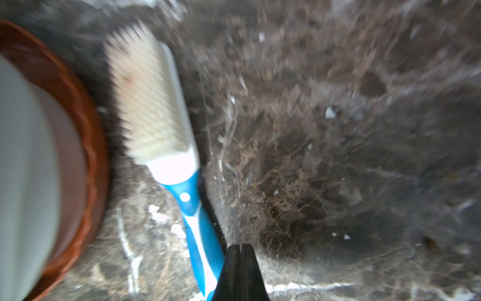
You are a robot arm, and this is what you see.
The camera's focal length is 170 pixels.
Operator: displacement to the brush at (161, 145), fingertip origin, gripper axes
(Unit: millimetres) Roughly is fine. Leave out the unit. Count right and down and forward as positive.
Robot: (-50, -44, 36)
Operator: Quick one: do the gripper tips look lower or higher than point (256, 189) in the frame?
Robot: lower
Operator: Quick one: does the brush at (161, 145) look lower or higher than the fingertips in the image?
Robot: higher
